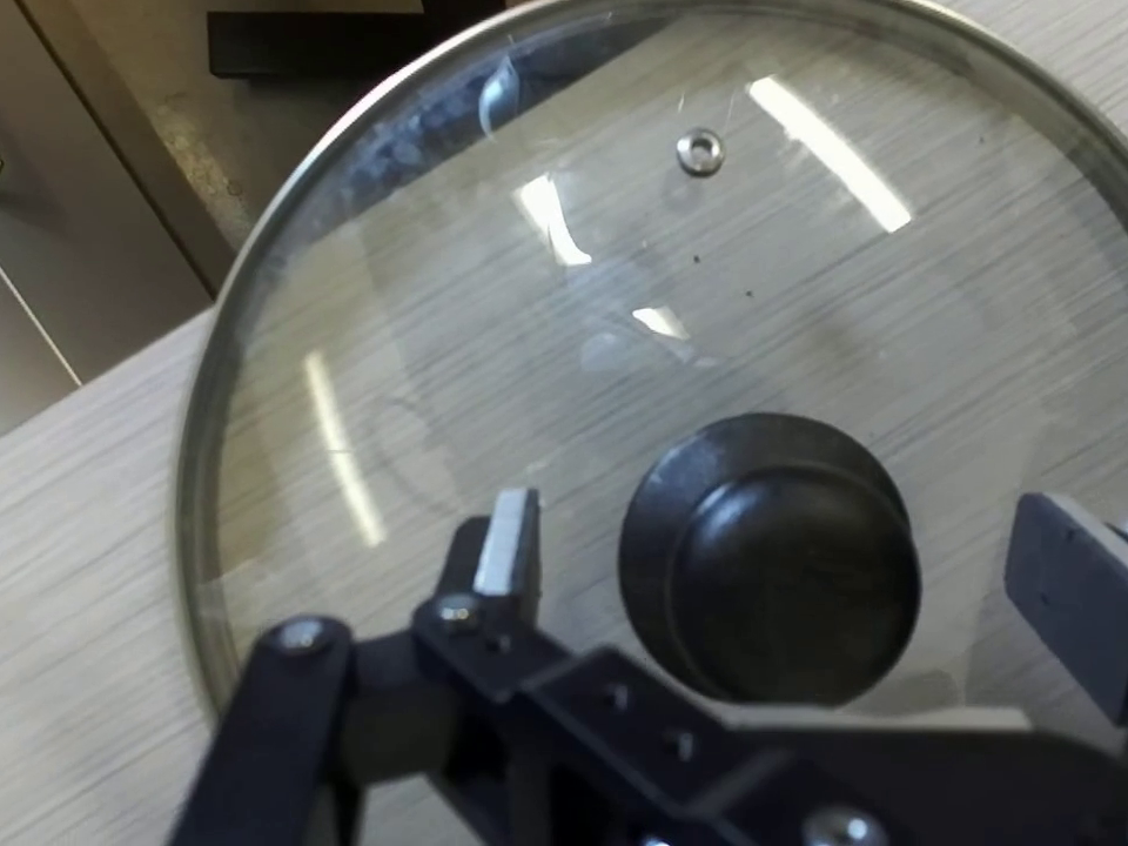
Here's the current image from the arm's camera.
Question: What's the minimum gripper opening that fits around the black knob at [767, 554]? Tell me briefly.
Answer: Probably around 5.4 centimeters.

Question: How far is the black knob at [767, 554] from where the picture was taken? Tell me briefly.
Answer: 14.8 centimeters, roughly.

